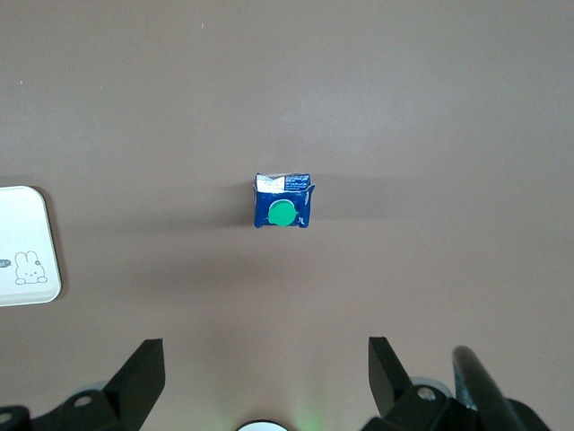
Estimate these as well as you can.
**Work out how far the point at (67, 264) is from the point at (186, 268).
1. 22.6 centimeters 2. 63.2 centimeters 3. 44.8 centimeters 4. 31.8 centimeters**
1

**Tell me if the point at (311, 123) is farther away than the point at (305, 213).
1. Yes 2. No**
1

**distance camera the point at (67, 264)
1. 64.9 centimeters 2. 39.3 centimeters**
1

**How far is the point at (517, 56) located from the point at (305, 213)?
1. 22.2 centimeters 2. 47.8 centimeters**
2

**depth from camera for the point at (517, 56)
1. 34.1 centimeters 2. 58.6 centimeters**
2

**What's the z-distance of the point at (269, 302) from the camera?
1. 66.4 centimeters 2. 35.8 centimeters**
1

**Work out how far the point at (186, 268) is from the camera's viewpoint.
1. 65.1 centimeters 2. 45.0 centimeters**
1

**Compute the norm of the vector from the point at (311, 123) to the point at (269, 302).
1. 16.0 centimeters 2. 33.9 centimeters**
2

